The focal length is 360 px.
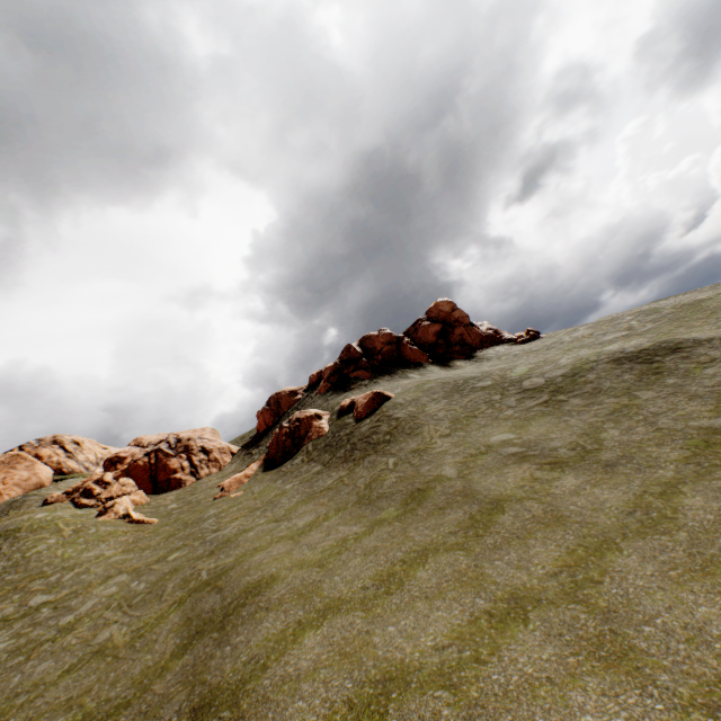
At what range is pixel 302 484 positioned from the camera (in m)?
20.5

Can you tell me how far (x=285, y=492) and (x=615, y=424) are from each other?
16271 mm

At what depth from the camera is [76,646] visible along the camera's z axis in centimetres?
1211

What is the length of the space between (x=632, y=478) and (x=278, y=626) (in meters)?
10.6

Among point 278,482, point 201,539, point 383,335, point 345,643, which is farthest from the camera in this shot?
point 383,335

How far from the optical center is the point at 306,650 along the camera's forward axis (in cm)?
743

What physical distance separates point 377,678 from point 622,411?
13689mm

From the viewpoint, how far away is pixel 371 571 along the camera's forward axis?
32.1ft

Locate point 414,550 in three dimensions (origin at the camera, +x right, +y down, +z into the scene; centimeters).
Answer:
(151, 537, 1020)

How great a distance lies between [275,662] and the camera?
734cm

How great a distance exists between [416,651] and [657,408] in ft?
43.0

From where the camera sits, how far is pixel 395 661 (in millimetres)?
6352

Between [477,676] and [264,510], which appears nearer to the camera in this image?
[477,676]

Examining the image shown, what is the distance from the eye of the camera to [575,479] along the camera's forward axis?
11.4 m

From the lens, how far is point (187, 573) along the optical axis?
14.4 metres

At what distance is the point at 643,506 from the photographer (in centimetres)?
914

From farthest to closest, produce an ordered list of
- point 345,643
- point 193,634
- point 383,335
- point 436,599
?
1. point 383,335
2. point 193,634
3. point 436,599
4. point 345,643

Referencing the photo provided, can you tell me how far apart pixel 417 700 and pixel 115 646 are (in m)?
11.1

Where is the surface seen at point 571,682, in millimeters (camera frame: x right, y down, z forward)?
(3058, 4656, 5219)

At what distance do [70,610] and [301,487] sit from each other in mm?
10598

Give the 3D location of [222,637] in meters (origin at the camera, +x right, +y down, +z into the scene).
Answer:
(-3.53, 7.08, 9.23)

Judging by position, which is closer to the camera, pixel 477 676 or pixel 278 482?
pixel 477 676

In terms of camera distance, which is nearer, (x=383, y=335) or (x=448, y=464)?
(x=448, y=464)
